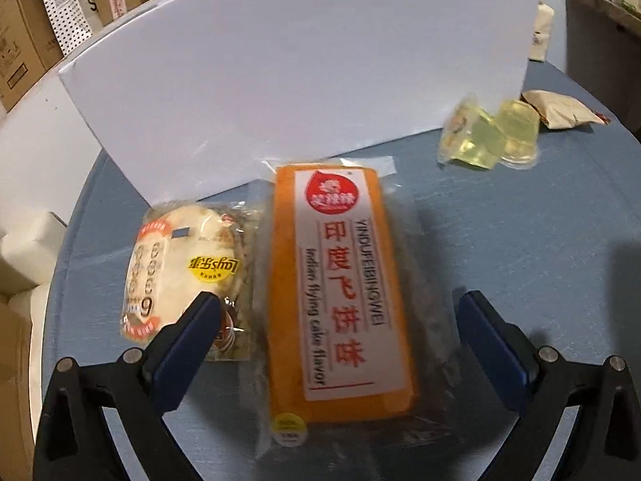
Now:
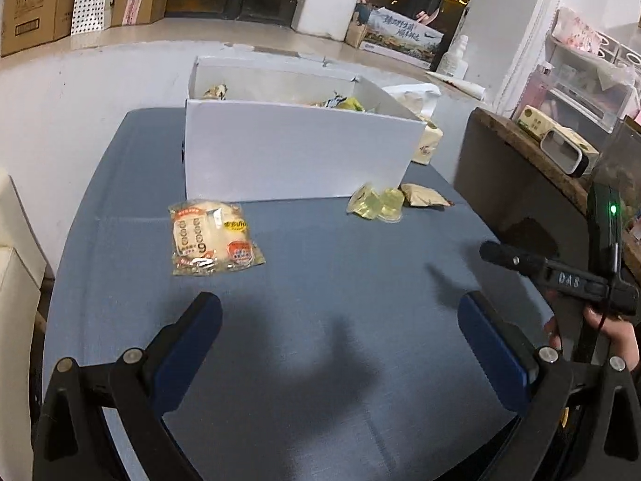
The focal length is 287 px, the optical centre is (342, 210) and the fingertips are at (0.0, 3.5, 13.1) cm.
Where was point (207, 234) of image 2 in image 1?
[162, 279]
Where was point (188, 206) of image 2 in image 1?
[158, 216]
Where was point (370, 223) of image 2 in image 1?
[488, 176]
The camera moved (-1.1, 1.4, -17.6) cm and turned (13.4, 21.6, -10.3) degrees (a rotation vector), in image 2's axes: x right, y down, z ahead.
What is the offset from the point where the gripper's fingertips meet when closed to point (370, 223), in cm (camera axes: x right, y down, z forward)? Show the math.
Match in image 1: (488, 176)
Lens distortion: large, but it mostly cancels out here
Without the rotation = (488, 176) rotated by (-13.4, -21.6, 10.3) degrees = (367, 259)
Parallax in y = 259 − 223 = 36 px
Pixels from centre = 259 − 210 = 49 px
Depth = (focal length × move down − pixels from centre × move ahead) ÷ parallax = (287 × 1.4 − 49 × (-17.6)) ÷ 36 = (401.8 − (-862.4)) ÷ 36 = 1264.2 ÷ 36 = 35.1 cm
Right of the camera = (x − centre x) × depth ÷ focal length = (370 − 342) × 35.1 ÷ 287 = 3.4 cm
Down from the camera = (y − centre y) × depth ÷ focal length = (223 − 210) × 35.1 ÷ 287 = 1.6 cm
Offset = (right, down, depth) − fingertips = (3.4, 1.6, 35.1) − (0.0, 3.5, 13.1) = (3.4, -1.9, 22.0) cm
Is that point where the fingertips would close? no
